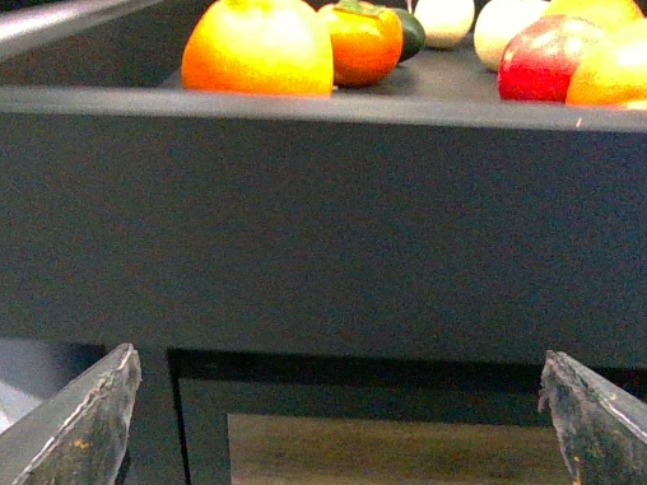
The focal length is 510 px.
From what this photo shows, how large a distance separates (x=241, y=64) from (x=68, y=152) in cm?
12.5

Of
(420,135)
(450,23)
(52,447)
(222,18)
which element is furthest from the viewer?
(450,23)

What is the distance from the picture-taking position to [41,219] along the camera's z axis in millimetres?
172

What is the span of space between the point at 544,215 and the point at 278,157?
0.300ft

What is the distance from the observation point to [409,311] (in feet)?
0.63

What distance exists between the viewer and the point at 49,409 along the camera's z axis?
0.243 feet

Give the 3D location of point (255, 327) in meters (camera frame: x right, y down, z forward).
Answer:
(-0.027, 0.033, 0.196)

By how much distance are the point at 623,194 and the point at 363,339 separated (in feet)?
0.34

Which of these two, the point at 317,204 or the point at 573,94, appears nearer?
the point at 317,204

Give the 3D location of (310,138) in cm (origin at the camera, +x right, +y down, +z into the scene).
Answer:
(-0.4, -3.3, 16.3)

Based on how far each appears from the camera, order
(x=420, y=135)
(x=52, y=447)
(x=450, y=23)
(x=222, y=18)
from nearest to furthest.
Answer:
(x=52, y=447) → (x=420, y=135) → (x=222, y=18) → (x=450, y=23)

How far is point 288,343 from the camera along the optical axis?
19.9 cm

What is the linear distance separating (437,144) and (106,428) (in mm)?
126

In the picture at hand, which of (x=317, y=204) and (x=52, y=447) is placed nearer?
(x=52, y=447)

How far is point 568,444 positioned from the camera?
0.09 metres

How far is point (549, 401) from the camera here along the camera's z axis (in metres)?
0.10

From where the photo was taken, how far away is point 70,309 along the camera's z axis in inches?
7.49

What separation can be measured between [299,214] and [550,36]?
0.852 ft

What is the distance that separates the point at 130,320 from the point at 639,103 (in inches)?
9.61

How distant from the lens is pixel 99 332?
0.20 metres

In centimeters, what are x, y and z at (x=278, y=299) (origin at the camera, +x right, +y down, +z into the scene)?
(-1.7, 2.2, 19.1)

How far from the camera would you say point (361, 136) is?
16.3 centimetres

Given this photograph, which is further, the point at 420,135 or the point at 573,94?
the point at 573,94
